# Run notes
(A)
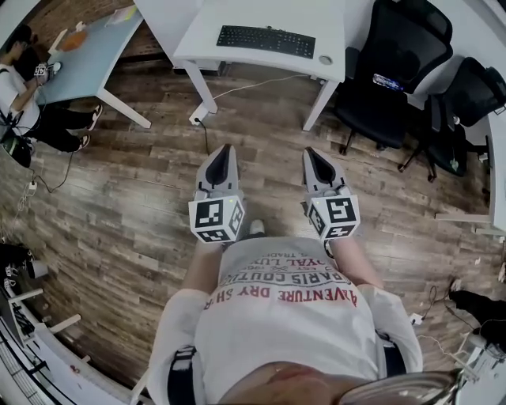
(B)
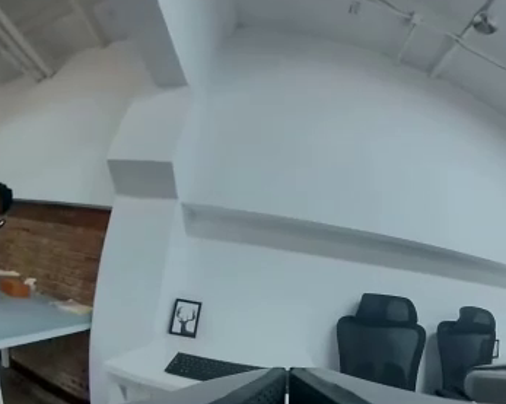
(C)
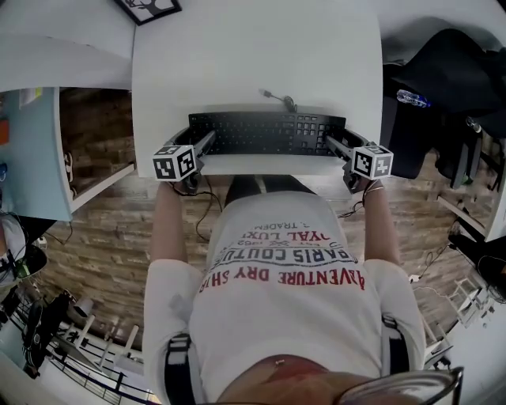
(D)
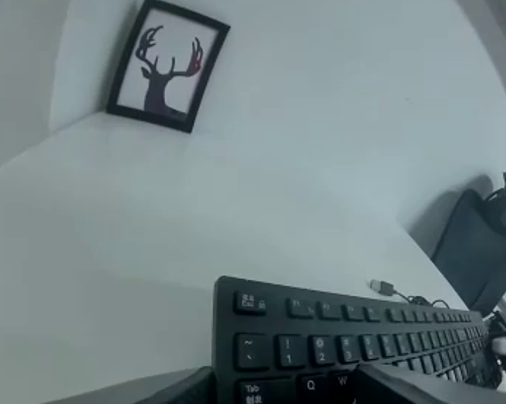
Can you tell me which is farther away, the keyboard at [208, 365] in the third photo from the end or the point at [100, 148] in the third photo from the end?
the point at [100, 148] in the third photo from the end
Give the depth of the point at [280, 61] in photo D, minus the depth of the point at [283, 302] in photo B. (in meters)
-0.72 metres
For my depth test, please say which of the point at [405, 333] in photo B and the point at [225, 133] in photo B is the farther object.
the point at [225, 133] in photo B
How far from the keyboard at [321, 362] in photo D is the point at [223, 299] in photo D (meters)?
0.06 metres
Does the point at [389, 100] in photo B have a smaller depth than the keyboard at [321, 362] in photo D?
no
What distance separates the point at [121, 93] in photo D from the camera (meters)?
0.35 metres
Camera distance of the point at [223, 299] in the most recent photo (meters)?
0.10 metres
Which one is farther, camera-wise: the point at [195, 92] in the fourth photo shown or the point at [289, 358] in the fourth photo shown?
the point at [195, 92] in the fourth photo shown
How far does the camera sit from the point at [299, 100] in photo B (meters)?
1.43 metres
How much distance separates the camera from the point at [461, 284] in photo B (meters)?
1.05 metres
